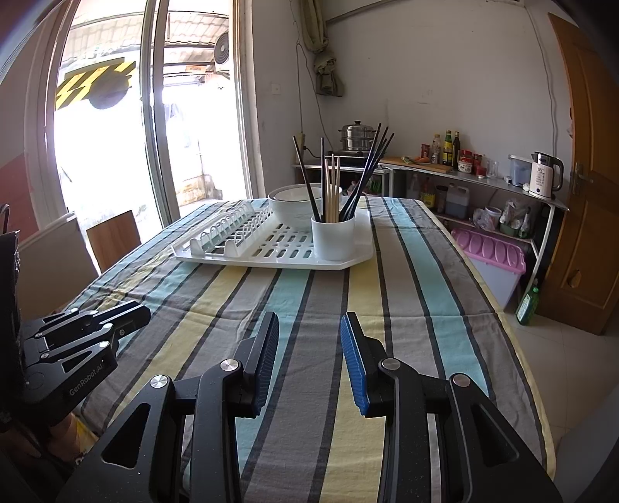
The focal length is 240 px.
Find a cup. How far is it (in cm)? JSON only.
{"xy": [334, 240], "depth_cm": 35.2}
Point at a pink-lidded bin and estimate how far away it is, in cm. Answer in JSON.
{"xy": [497, 259], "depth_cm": 102.2}
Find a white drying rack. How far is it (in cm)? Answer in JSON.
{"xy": [246, 236], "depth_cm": 45.9}
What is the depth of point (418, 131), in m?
1.42
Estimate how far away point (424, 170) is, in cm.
112.3
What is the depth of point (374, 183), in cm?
143.2
